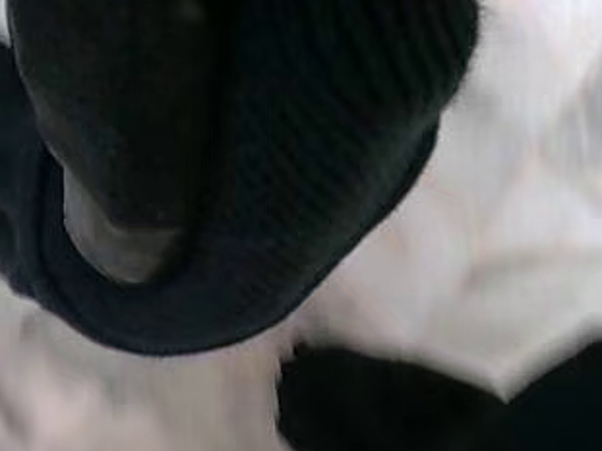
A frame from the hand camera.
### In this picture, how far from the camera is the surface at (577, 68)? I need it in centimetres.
74.0 centimetres, roughly.

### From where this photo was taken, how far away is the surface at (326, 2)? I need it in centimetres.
Estimated at 7.7 centimetres.

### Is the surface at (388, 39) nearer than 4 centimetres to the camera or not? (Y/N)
N

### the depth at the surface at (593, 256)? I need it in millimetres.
761 millimetres, roughly.

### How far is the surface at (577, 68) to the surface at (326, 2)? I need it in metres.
Approximately 0.712 metres.

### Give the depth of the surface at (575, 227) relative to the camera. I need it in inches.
It's 29.7 inches away.

